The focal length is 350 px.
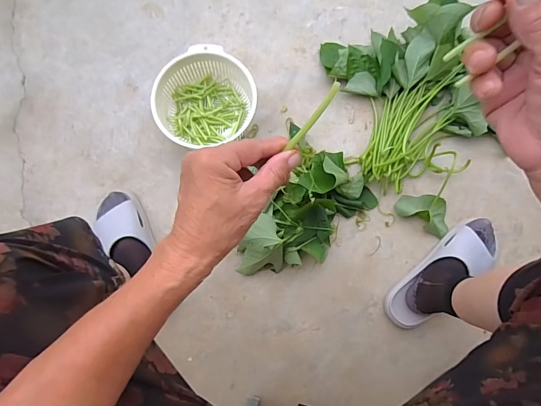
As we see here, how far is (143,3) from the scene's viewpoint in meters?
0.865

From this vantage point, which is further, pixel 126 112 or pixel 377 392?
pixel 126 112

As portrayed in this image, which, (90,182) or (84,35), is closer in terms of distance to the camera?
(90,182)

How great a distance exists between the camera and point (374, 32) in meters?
0.829

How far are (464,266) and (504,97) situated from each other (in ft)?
1.559

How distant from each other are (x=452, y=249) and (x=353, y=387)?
33.8cm

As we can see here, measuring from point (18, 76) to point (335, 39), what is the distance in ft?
2.460

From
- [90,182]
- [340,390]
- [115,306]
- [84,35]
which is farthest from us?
[84,35]

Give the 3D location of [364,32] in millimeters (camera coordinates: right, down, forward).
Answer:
(217, -391, 838)

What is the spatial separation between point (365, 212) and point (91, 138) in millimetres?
627

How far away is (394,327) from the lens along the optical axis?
2.339ft

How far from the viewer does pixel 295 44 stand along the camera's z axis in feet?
2.751

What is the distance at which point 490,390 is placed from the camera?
0.346 m

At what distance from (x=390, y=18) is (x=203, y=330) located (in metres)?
0.818

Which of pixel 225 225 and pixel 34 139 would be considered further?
pixel 34 139

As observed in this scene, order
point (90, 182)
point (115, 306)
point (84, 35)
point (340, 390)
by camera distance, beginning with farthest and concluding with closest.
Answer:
point (84, 35)
point (90, 182)
point (340, 390)
point (115, 306)

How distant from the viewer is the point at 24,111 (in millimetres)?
812

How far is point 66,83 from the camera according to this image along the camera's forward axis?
829mm

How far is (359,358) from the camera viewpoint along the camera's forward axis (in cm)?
70.6

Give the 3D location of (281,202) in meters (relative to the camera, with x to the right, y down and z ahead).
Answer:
(0.022, 0.000, 0.693)

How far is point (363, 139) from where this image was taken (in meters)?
0.777

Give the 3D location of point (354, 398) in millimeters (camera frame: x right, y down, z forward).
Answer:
(171, 396, 698)

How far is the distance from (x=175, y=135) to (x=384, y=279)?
1.773 ft
